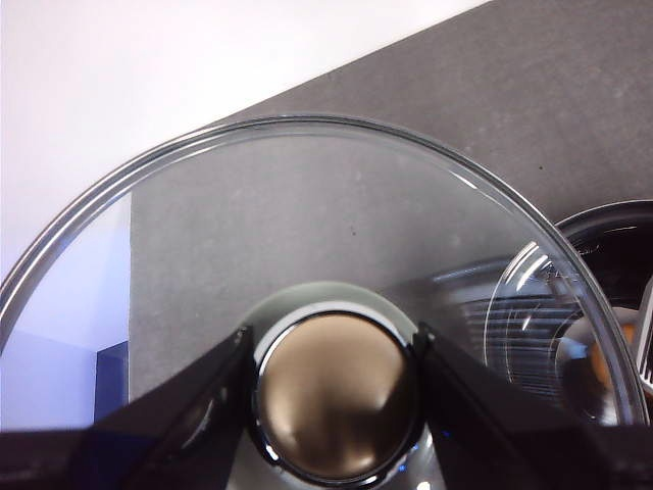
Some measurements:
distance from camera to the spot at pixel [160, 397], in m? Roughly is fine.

About 0.09 metres from the camera.

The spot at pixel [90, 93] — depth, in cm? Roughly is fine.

Estimated at 66 centimetres.

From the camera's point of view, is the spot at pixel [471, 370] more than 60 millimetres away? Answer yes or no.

Yes.

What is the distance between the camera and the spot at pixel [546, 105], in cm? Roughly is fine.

Depth: 58 centimetres.

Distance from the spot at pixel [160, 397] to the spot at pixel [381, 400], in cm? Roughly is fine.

Somewhere around 5 centimetres.

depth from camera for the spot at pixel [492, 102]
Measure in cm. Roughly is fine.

It's roughly 61 centimetres from the lens.

